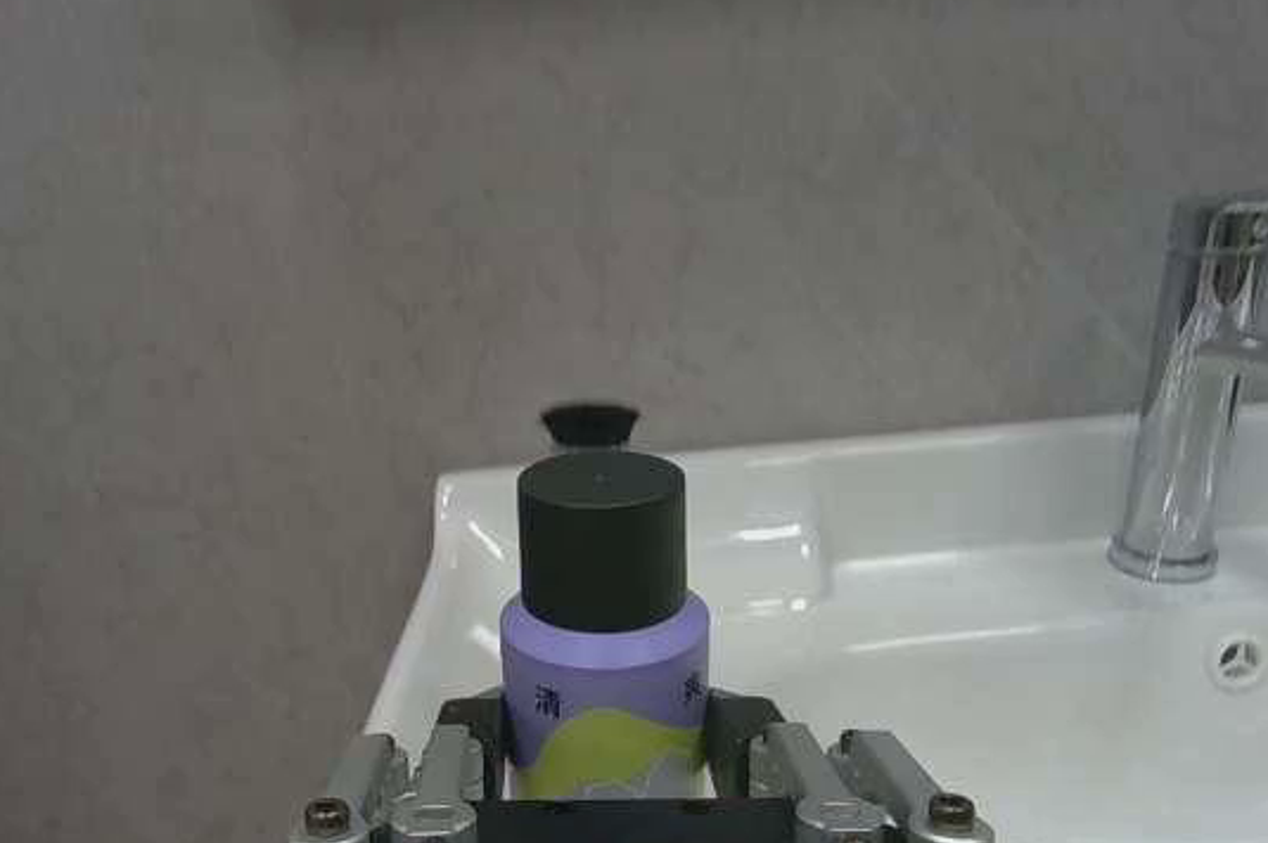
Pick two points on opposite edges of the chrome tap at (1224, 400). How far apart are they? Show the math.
True span ~ 19.4 cm
Edge pixels: (1190, 580), (1263, 194)
Span in pixels = sqrt((1263 - 1190)**2 + (580 - 194)**2) = 393 px
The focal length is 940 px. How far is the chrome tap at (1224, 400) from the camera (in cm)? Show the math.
Depth = focal length * true span / span in pixels = 940 * 19.4 / 393 = 46.4 cm
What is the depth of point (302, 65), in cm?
48.9
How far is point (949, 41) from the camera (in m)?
0.49
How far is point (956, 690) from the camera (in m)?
0.46
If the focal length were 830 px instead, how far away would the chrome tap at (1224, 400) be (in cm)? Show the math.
Depth = focal length * true span / span in pixels = 830 * 19.4 / 393 = 41.0 cm
